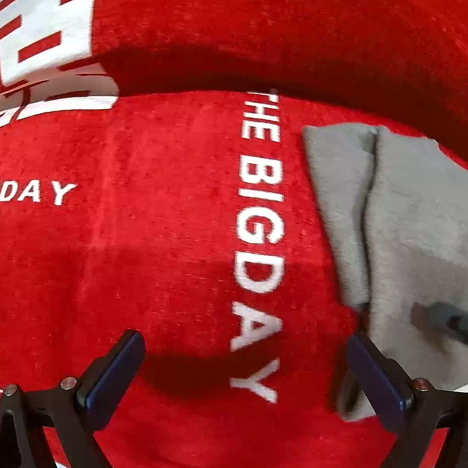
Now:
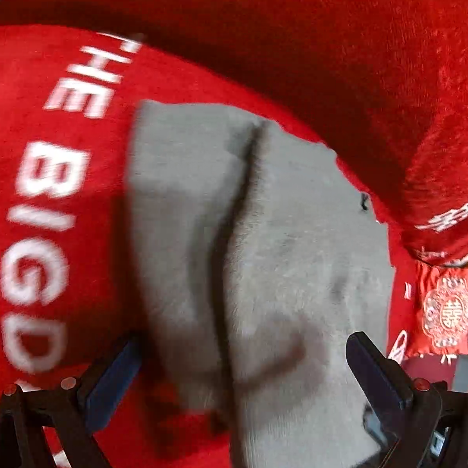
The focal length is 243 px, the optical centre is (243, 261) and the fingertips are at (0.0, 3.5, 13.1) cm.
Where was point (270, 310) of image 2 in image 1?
[407, 249]
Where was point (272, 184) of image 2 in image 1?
[390, 168]
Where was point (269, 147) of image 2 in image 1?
[383, 144]
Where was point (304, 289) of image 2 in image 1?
[433, 239]
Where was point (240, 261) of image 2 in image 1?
[376, 216]
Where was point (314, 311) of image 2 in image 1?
[443, 256]
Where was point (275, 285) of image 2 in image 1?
[408, 233]
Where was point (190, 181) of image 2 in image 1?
[347, 170]
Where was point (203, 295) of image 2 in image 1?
[359, 233]
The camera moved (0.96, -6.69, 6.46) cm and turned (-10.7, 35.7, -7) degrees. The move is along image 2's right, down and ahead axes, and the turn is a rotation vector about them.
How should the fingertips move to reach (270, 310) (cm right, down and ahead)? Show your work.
In image 1: (407, 249)
Lens distortion: noticeable, but triangulation still works here
Corrected for the turn = (407, 249) rotated by (10.7, -35.7, 7) degrees = (240, 216)
Shift in y = 216 − 310 = -94 px
Pixels from centre = 216 − 261 = -45 px
Depth = (focal length × move down − pixels from centre × move ahead) ÷ shift = (243 × (-6.69) − (-45) × 6.46) ÷ (-94) = (-1625.67 − (-290.7)) ÷ (-94) = -1334.97 ÷ (-94) = 14.2 cm
Right of the camera = (x − centre x) × depth ÷ focal length = (270 − 243) × 14.2 ÷ 243 = 1.6 cm
Down from the camera = (y − centre y) × depth ÷ focal length = (310 − 261) × 14.2 ÷ 243 = 2.9 cm
Offset = (right, down, depth) − fingertips = (1.6, 2.9, 14.2) − (0.0, 3.5, 13.1) = (1.6, -0.6, 1.1) cm
Between the fingers? maybe
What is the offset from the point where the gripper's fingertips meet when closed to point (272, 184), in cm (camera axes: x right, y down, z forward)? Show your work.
In image 1: (390, 168)
Lens distortion: too large to triangulate
Depth by eye ≈ 15.6 cm
Right of the camera ≈ 1.9 cm
Down from the camera ≈ -5.1 cm
Offset = (right, down, depth) − fingertips = (1.9, -5.1, 15.6) − (0.0, 3.5, 13.1) = (1.9, -8.6, 2.5) cm
Between the fingers? no
